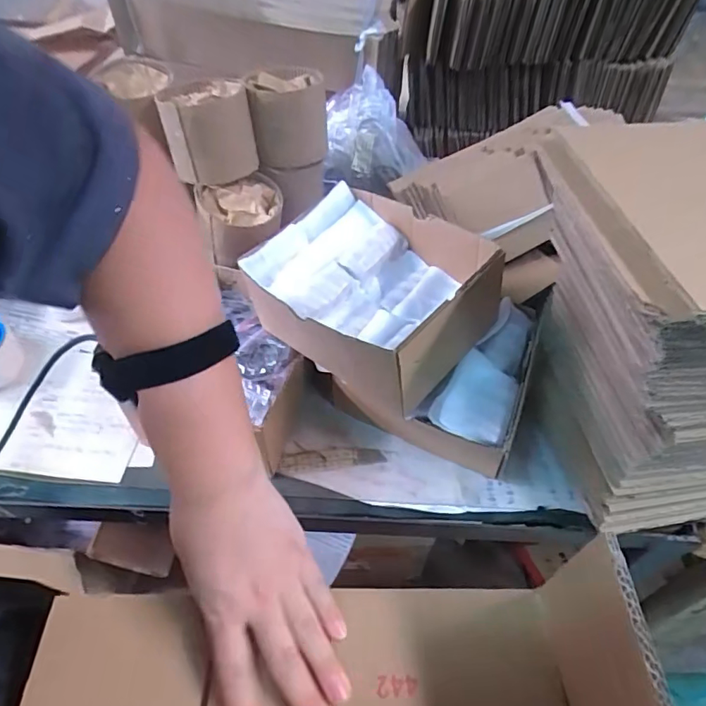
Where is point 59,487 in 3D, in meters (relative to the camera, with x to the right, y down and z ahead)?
(-0.289, 0.133, 0.511)

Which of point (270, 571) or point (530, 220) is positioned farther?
point (530, 220)

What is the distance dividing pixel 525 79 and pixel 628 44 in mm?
140

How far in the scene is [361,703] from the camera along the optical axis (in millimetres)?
317

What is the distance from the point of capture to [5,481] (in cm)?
50.5

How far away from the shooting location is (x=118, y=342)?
28.8cm

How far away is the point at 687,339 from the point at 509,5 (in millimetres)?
539

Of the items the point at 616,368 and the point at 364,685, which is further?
the point at 616,368

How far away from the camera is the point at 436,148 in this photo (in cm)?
79.6

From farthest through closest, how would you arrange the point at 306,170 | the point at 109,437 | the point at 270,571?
1. the point at 306,170
2. the point at 109,437
3. the point at 270,571

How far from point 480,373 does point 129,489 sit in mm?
361

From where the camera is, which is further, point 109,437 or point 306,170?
point 306,170

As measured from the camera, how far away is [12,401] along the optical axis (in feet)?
1.901

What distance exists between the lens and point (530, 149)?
0.560m

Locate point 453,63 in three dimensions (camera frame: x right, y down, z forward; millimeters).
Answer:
(133, -384, 688)

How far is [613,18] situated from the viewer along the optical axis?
0.685 metres

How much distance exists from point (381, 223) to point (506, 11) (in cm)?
36.8

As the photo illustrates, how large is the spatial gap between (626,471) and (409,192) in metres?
0.370

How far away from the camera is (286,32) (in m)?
0.703

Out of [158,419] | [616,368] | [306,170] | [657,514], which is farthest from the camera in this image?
[306,170]

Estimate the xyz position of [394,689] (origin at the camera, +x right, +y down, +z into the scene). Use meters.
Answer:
(0.026, 0.211, 0.325)

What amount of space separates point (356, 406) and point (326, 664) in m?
0.266

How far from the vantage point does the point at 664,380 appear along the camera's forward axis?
36.4 centimetres
